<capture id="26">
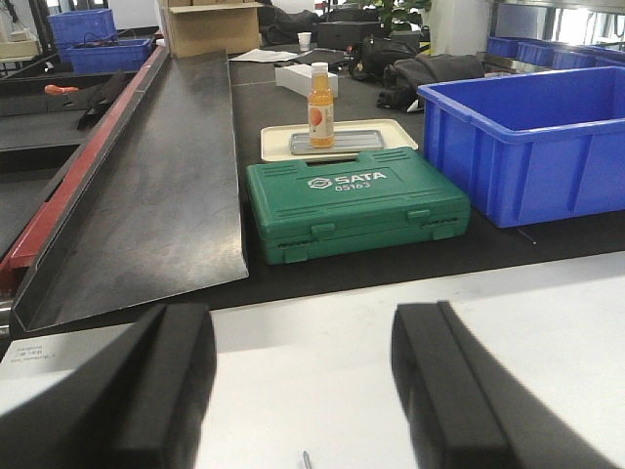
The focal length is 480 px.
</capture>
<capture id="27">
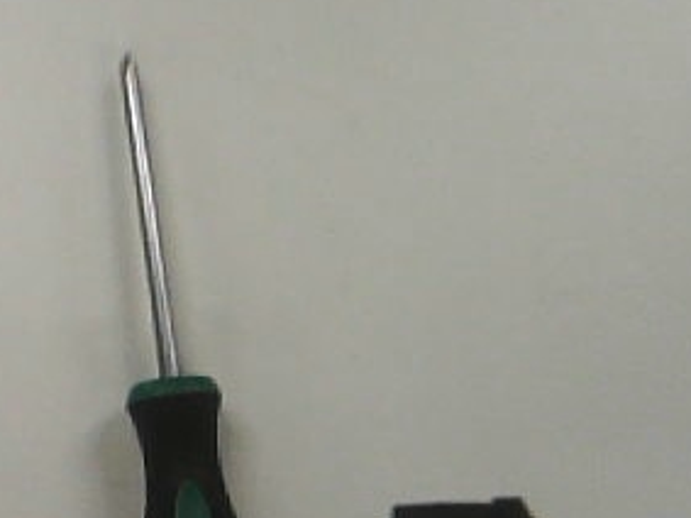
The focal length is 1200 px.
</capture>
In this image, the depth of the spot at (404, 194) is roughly 14.2in.
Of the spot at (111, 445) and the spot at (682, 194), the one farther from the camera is the spot at (682, 194).
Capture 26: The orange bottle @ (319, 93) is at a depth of 44.7in.
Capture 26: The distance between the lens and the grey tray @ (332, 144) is 46.7in.
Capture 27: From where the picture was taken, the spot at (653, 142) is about 14.9in away.
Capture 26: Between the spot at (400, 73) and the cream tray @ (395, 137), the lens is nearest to the cream tray @ (395, 137).
